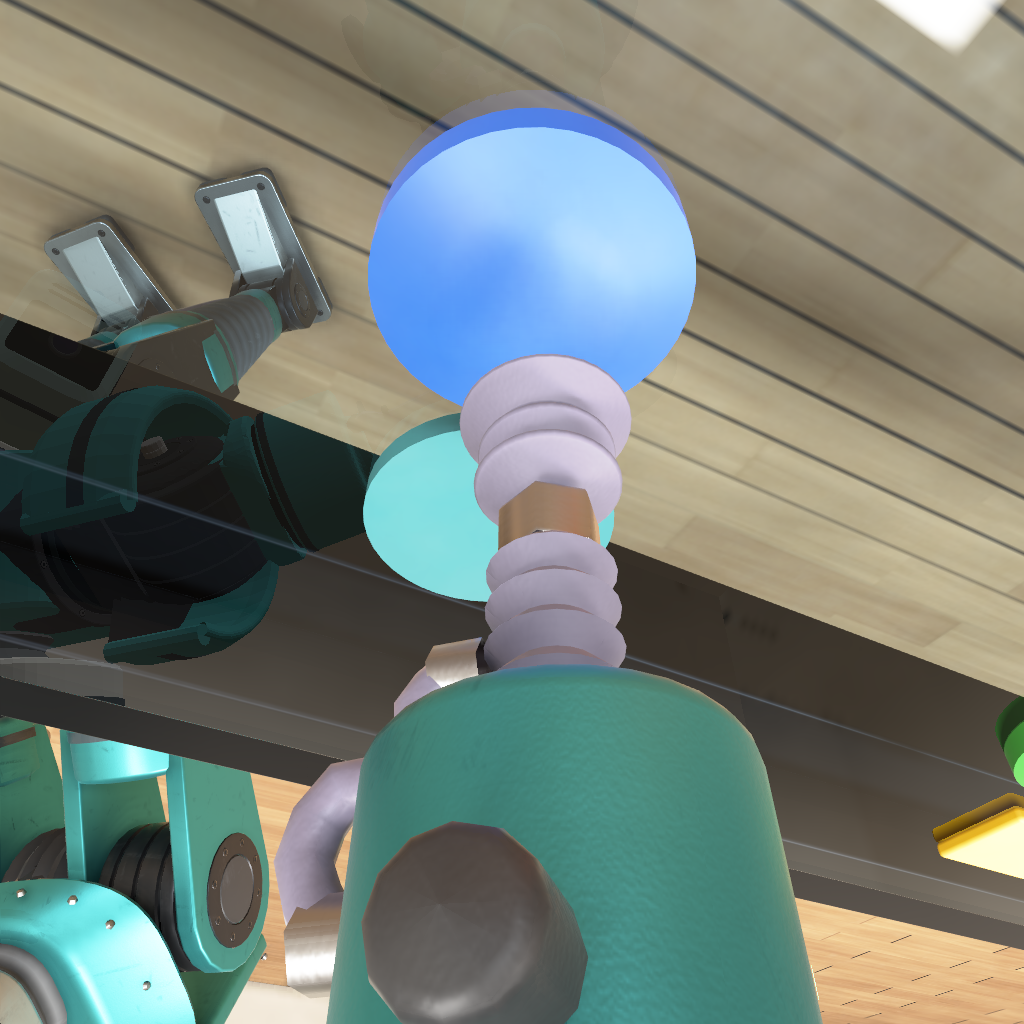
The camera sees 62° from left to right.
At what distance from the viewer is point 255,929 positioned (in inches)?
26.14

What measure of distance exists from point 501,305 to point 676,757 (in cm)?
10.1

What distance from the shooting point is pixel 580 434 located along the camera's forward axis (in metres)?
0.109

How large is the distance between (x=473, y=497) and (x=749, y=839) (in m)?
0.137

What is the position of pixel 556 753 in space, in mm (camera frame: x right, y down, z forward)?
(3, 19, 66)

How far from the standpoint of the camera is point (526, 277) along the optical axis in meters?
0.147

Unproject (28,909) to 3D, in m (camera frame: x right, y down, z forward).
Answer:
(-0.321, 0.264, 0.565)

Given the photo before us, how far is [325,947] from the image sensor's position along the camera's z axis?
0.077m

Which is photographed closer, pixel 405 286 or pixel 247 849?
pixel 405 286

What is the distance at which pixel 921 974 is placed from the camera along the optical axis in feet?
10.020

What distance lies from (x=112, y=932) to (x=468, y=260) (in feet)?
1.946

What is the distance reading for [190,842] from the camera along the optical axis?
0.600m

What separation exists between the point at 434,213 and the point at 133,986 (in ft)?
2.043

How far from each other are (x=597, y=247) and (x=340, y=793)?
98 mm

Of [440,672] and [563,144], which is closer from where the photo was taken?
[440,672]

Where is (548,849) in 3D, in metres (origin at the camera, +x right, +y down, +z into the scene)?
(0.003, 0.024, 0.061)

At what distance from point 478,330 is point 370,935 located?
11.9 centimetres

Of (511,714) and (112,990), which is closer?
(511,714)

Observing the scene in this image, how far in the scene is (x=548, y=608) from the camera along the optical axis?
91 millimetres

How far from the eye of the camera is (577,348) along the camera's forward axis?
15.7cm

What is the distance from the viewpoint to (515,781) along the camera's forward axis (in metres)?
0.065

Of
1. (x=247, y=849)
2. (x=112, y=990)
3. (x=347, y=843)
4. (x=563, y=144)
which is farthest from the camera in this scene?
(x=347, y=843)

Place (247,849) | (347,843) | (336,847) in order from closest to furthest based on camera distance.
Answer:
1. (336,847)
2. (247,849)
3. (347,843)
